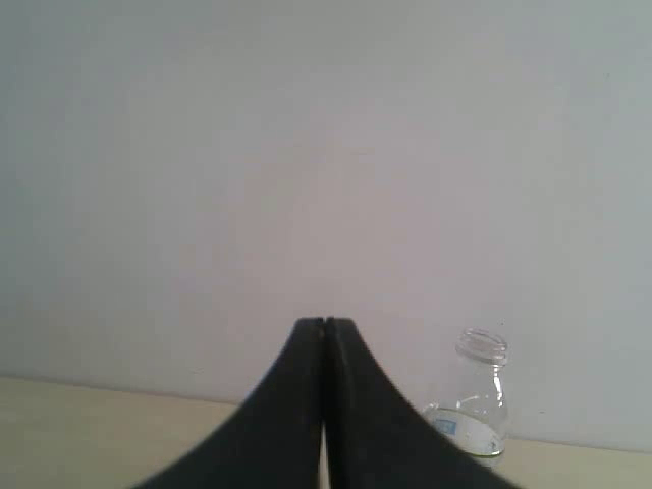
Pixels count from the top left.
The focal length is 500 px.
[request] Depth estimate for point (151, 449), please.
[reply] Depth: 0.526 m.
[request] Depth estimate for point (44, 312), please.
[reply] Depth: 0.596 m.
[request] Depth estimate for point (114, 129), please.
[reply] Depth: 0.551 m.
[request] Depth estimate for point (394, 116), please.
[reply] Depth: 0.564 m.
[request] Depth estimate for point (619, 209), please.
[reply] Depth: 0.604 m.
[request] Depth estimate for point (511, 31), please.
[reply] Depth: 0.538 m.
